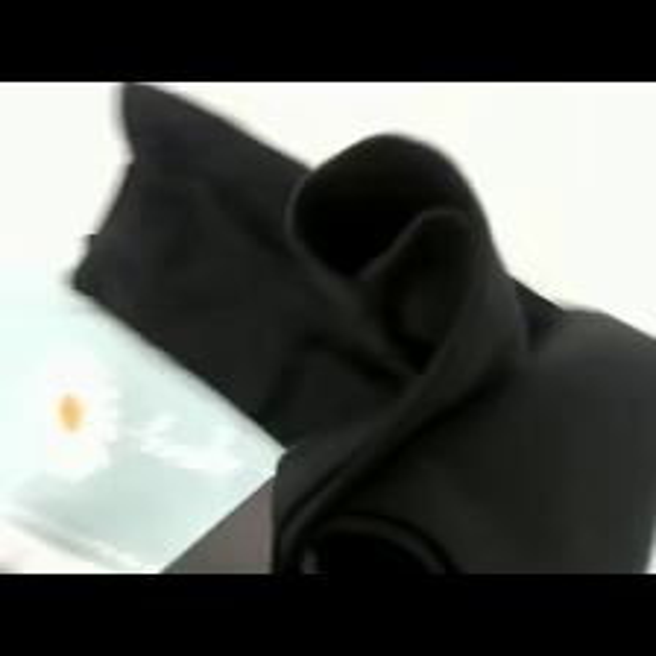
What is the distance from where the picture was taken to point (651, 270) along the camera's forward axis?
364mm

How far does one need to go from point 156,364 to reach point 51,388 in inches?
5.47

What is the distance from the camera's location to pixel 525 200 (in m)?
0.401

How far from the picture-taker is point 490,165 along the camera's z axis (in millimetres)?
412

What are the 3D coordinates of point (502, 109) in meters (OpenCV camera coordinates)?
(0.132, -0.155, 0.408)

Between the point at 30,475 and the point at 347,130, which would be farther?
the point at 30,475

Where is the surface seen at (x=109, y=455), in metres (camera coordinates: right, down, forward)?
(-0.159, 0.083, 0.609)

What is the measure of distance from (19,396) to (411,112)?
46.7 centimetres

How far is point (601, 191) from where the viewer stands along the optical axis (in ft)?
1.240

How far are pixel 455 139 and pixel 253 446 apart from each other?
0.863 feet

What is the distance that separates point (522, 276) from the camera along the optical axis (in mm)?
402

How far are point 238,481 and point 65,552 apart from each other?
0.222 m

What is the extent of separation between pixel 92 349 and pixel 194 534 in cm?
19.7

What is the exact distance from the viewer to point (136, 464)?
1.941 feet

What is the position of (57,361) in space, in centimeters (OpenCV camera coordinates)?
(-21.9, -0.3, 64.7)

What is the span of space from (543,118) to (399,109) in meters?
0.093

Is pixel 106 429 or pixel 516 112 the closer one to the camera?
pixel 516 112

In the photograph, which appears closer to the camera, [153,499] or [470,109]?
[470,109]

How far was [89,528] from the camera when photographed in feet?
2.048

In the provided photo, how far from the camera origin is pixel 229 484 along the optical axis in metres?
0.536

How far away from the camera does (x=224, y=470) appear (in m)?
0.539
